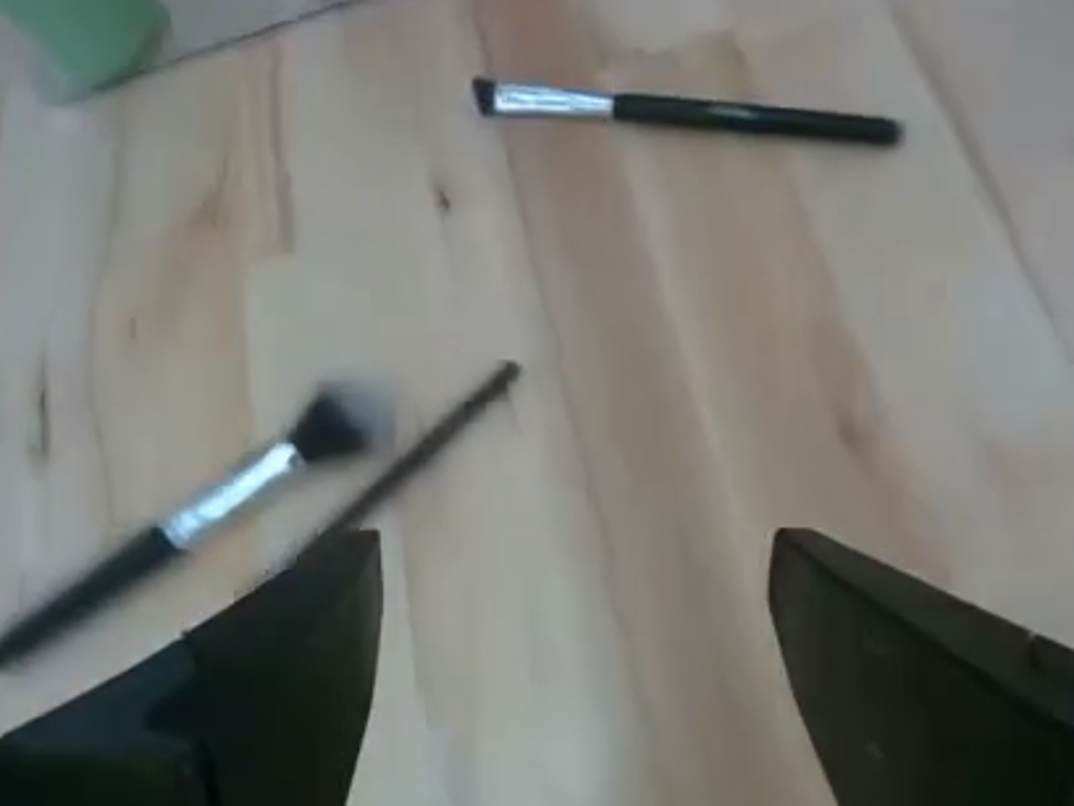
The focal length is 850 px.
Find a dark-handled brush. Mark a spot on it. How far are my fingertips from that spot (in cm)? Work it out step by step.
Where the fingertips would meet: at (592, 569), depth ≈ 11.0 cm
Dark-handled brush: at (502, 98), depth ≈ 27.7 cm
Forward = object depth - fingertip depth = 27.7 - 11.0 = 16.7 cm
Right of the fingertips ≈ -1.4 cm
Down from the fingertips ≈ -12.4 cm
Straight-line distance = sqrt(forward^2 + right^2 + down^2) = sqrt(16.7^2 + (-1.4)^2 + (-12.4)^2) = 20.8 cm
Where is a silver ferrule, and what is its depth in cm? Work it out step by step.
Pixel: (271, 466)
Edge pixels: (170, 538), (296, 448)
Size in pixels = sqrt((296 - 170)^2 + (538 - 448)^2) = 155 px
True size ≈ 4.6 cm
Distance = focal length * true size / size in pixels = 850 * 4.6 / 155 = 25.2 cm
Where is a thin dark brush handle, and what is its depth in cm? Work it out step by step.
Pixel: (644, 108)
Edge pixels: (613, 106), (898, 131)
Size in pixels = sqrt((898 - 613)^2 + (131 - 106)^2) = 286 px
True size ≈ 8.2 cm
Distance = focal length * true size / size in pixels = 850 * 8.2 / 286 = 24.4 cm
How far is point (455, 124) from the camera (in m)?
0.28
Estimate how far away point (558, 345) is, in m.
0.24
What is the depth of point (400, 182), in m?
0.28
